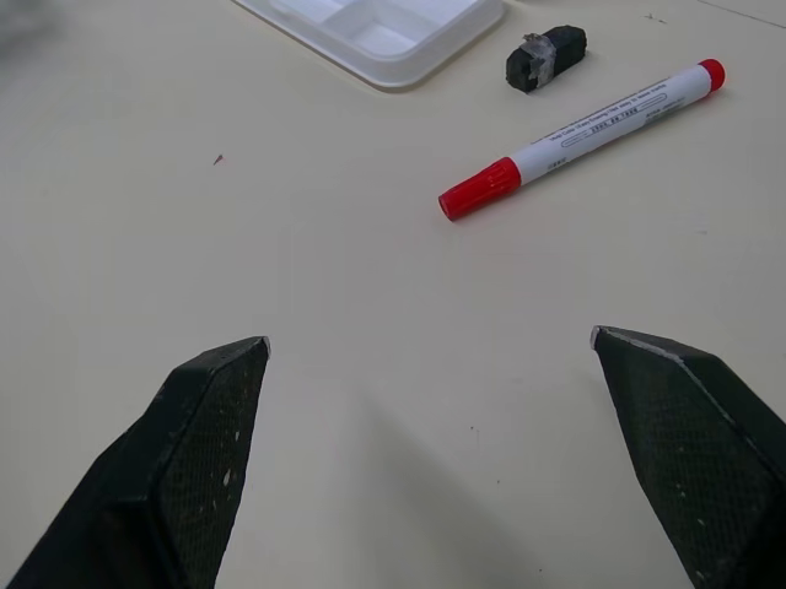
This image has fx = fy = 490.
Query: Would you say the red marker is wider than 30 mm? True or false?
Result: false
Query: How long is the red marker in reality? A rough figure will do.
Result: 137 mm
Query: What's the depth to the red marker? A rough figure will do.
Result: 201 mm
